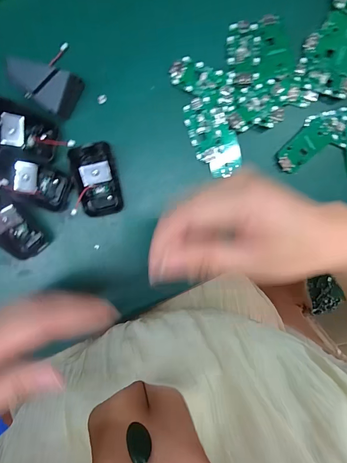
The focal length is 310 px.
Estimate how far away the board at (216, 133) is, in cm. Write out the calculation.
Endpoints: (197, 97), (228, 176)
Physical size ≈ 9.1 cm
Size in the image = √((228 − 197)² + (176 − 97)²) = 85 px
Depth = focal length × physical size / size in the image = 310 × 9.1 / 85 = 33.2 cm
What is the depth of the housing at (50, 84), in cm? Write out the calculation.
Endpoints: (6, 60), (80, 97)
Physical size ≈ 7.8 cm
Size in the image = √((80 − 6)² + (97 − 60)²) = 83 px
Depth = focal length × physical size / size in the image = 310 × 7.8 / 83 = 29.1 cm
